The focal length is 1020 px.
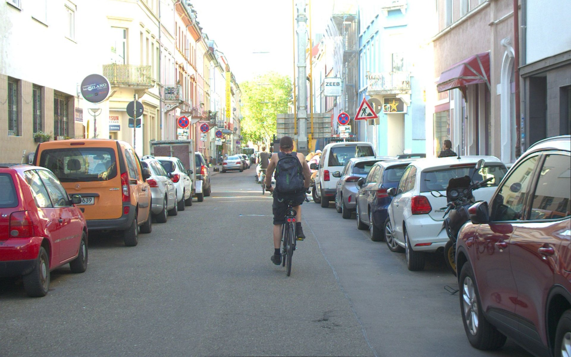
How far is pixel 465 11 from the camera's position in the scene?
98.8 feet

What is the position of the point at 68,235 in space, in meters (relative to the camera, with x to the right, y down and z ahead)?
(-2.50, 0.69, 11.83)

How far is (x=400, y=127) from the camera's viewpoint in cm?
5009

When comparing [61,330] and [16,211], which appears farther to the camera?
[16,211]

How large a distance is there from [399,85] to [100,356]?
4285 centimetres

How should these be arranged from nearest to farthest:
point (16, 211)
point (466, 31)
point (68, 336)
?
point (68, 336)
point (16, 211)
point (466, 31)

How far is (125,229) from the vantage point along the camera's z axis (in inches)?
651

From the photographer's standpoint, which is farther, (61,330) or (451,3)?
(451,3)

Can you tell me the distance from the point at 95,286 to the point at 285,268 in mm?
2884

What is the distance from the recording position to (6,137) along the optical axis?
2389cm

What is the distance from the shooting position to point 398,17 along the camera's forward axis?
49.6 m

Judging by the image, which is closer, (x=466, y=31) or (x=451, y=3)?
(x=466, y=31)

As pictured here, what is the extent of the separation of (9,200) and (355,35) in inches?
1996

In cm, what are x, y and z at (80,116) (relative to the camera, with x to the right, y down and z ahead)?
(-668, -191, 3350)

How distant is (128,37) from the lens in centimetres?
5502

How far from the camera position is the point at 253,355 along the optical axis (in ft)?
26.0

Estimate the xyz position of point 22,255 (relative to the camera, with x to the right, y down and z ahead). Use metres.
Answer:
(-2.76, 0.85, 10.77)

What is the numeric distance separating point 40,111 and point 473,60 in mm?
12065

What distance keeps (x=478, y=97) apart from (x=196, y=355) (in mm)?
21457

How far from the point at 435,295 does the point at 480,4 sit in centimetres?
1779

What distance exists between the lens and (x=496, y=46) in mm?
25789

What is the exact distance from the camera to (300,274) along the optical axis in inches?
503

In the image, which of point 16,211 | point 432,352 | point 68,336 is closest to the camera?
point 432,352
